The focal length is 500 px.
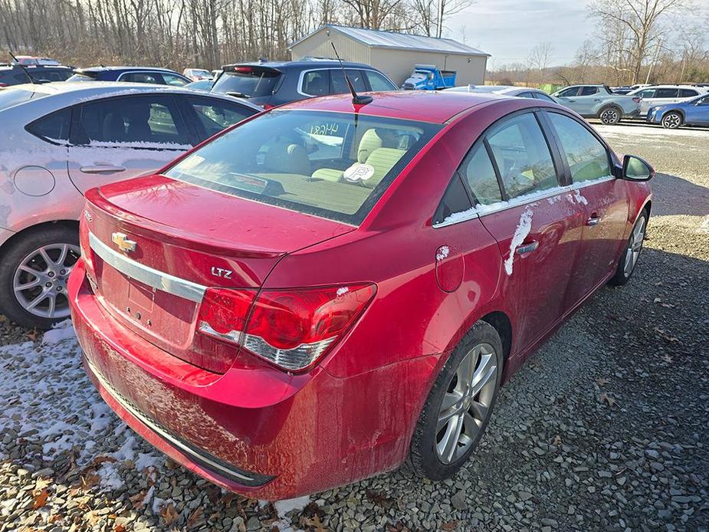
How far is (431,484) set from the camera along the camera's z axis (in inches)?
90.6

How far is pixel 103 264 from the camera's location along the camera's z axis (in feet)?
6.87

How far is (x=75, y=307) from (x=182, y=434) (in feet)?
2.98

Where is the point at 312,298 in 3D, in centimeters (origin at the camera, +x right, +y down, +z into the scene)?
(-13, 10, 156)

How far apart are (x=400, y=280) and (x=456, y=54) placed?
3789 centimetres

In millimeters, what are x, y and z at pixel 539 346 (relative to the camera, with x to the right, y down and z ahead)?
(1102, 476, 2961)

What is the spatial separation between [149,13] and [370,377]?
5416 centimetres

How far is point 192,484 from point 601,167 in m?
3.25

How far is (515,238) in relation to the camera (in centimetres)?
235

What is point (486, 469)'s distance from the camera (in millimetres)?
2416

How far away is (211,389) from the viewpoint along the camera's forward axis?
5.31ft

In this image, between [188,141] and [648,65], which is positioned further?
[648,65]

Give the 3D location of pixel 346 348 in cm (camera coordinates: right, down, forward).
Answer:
(-2, 27, 161)

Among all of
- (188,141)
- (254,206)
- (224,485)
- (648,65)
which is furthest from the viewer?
(648,65)

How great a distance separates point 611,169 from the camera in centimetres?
364

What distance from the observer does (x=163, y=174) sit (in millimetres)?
2621

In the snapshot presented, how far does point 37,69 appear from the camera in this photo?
45.1 ft

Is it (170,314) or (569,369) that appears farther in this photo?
(569,369)

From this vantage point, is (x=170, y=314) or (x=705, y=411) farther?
(x=705, y=411)

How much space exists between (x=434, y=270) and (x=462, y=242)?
0.24 meters

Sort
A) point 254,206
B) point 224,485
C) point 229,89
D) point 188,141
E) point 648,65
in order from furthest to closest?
point 648,65, point 229,89, point 188,141, point 254,206, point 224,485

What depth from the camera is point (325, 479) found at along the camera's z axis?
175 cm

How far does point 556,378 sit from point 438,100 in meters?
1.87
